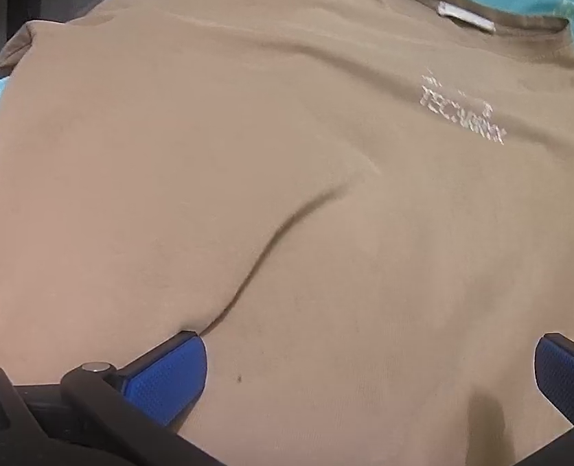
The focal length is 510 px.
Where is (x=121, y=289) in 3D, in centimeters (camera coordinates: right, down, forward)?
(-5.1, 1.7, 15.0)

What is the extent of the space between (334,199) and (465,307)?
6.7 cm

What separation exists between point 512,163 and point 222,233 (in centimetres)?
18.0

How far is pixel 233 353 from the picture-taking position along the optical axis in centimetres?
14.9

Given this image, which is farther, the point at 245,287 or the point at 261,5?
the point at 261,5

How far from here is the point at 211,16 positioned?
277 millimetres

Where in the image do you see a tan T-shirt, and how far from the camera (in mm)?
(297, 162), 206 mm

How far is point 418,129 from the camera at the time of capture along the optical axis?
10.31 inches

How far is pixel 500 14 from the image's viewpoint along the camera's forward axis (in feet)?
1.354

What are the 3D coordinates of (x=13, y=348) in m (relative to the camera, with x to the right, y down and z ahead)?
(-0.077, 0.032, 0.126)

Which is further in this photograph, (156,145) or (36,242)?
(156,145)

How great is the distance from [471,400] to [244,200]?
0.107 meters

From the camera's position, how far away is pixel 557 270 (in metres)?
0.224

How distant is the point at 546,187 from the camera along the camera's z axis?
0.863 feet

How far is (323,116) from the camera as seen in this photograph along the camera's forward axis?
23.8cm

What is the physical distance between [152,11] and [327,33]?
10.4 centimetres

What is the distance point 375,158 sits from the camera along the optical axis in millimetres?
232

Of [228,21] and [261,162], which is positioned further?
[228,21]
